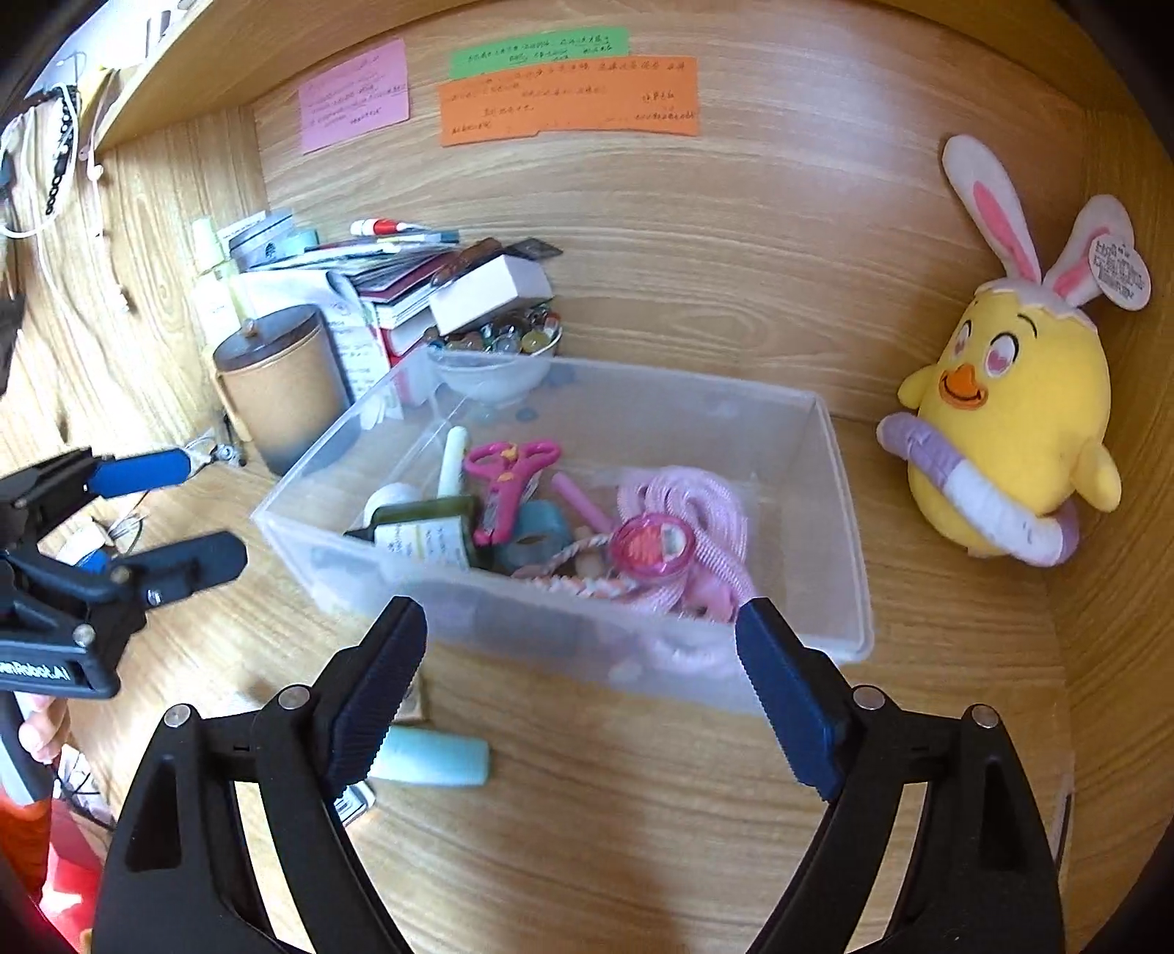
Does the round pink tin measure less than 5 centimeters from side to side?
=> yes
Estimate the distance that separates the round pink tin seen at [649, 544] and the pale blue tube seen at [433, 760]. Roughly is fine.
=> 13 centimeters
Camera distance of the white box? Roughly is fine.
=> 30 centimeters
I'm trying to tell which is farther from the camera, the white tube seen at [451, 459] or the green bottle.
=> the white tube
